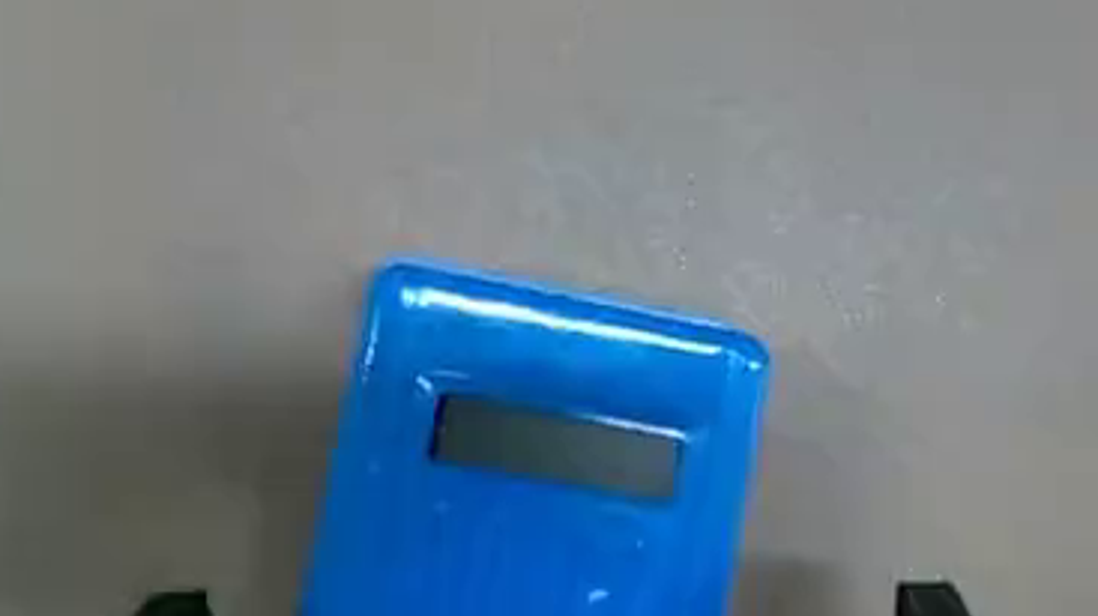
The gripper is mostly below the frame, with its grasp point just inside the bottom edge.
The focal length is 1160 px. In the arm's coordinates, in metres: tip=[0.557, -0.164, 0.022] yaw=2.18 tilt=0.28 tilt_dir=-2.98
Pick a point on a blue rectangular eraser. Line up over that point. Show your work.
Blue rectangular eraser: pixel (525, 605)
Where the gripper would land: (565, 596)
Gap right in the picture ≈ -0.006 m
Gap up in the picture ≈ 0.002 m
Picture right, in the arm's axes = (cos(yaw), sin(yaw)) = (cos(2.18), sin(2.18)) = (-0.572, 0.820)
Picture up, in the arm's axes = (-sin(yaw), cos(yaw)) = (-0.820, -0.572)
Move = gap right × picture right + gap up × picture up = -0.006 × (-0.572, 0.820) + 0.002 × (-0.820, -0.572) = (0.002, -0.006) m
Goal = tip + move = (0.557, -0.164) + (0.002, -0.006) = (0.559, -0.170) m
Distance to move = √(0.002² + (-0.006)²) = 0.006 m
Already lined up (within 0.02 m)? 0.006 < 0.02, so yes
